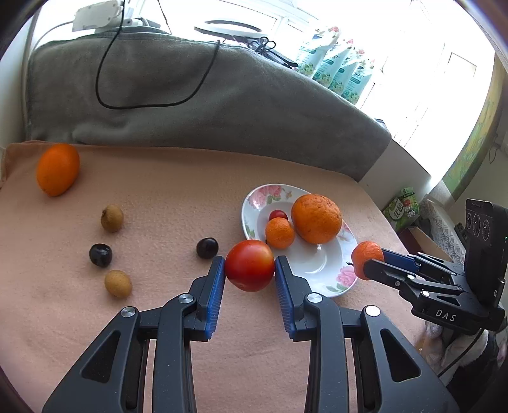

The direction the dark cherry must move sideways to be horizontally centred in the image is right.
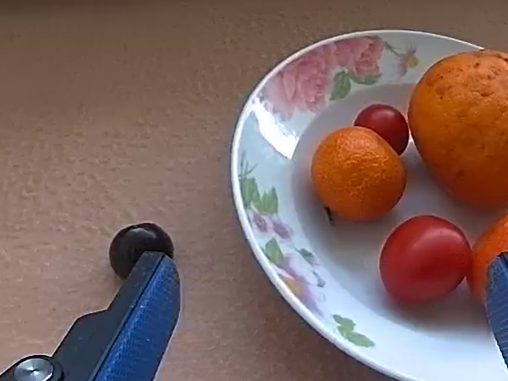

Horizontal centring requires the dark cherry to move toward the right.
